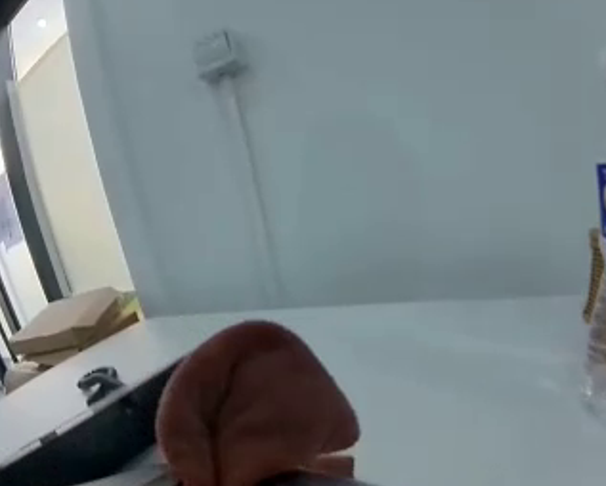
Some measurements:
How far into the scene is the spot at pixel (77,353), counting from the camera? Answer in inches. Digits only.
17
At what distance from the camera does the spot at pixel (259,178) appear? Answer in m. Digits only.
0.56
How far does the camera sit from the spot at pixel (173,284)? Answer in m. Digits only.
0.62
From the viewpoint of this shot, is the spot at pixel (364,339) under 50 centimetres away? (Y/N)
Y
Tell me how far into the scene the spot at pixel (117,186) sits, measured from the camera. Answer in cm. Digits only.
60
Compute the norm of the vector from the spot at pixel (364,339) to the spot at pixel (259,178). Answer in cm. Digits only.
35
